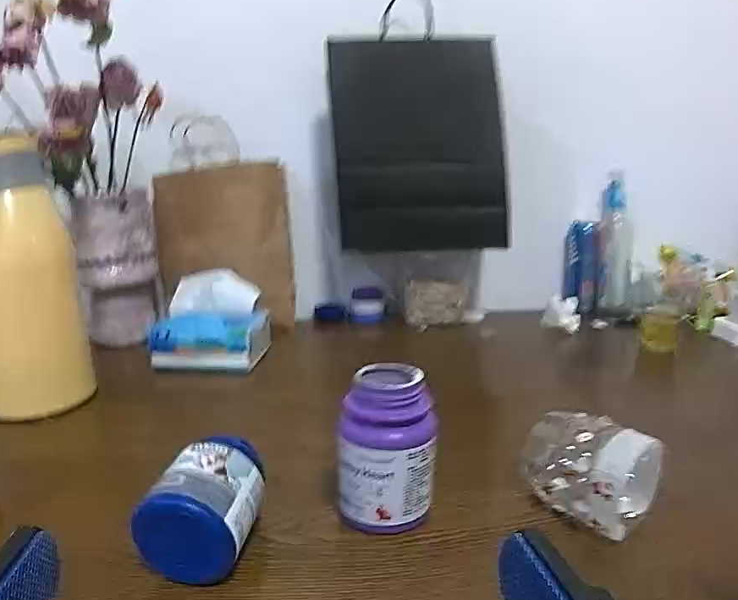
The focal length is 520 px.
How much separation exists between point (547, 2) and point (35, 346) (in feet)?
3.236

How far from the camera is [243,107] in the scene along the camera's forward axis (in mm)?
793

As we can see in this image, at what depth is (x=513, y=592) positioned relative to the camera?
4.00 inches

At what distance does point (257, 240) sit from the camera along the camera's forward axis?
0.781 metres

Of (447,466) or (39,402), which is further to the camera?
(39,402)

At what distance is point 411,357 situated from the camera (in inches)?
26.33

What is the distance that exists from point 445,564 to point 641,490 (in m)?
0.149

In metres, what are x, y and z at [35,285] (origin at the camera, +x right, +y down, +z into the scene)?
(-0.338, -0.025, 0.458)

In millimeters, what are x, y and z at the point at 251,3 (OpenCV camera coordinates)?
(-168, -501, 755)

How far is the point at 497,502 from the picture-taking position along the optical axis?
351 mm

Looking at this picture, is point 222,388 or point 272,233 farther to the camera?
point 272,233

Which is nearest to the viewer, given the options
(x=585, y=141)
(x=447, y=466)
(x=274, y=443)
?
(x=447, y=466)

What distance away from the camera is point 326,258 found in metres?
0.869

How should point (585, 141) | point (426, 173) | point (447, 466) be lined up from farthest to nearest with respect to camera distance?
point (585, 141), point (426, 173), point (447, 466)

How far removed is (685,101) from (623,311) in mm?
484

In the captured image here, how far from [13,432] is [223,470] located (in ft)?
1.053

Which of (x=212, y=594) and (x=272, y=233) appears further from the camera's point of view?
(x=272, y=233)

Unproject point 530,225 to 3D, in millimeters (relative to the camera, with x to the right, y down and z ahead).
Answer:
(294, -140, 914)

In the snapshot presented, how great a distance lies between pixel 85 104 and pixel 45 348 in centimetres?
33.0

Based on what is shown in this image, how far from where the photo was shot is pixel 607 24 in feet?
2.771

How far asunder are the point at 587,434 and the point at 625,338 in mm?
525

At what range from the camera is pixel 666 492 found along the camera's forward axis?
351mm

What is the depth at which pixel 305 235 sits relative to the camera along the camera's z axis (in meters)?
0.856
